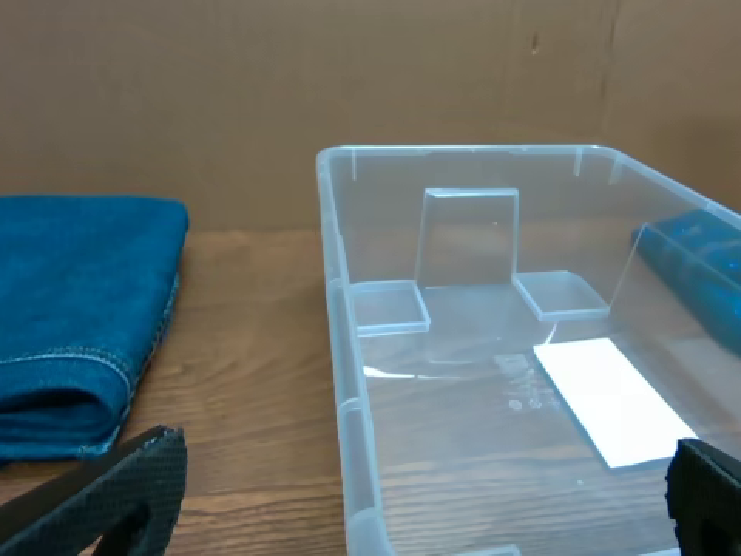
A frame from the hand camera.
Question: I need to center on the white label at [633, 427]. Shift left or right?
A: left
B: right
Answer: B

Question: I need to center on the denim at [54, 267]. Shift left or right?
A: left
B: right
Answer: A

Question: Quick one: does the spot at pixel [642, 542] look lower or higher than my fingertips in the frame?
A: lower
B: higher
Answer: A

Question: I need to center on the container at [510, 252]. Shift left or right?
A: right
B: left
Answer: A

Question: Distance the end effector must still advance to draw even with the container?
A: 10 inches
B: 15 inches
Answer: B

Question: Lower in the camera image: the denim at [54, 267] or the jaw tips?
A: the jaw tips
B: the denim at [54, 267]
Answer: A

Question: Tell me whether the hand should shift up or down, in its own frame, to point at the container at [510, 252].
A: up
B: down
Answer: B

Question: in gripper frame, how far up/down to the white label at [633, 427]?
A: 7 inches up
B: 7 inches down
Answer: B

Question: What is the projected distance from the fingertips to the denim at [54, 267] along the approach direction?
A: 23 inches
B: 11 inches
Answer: B

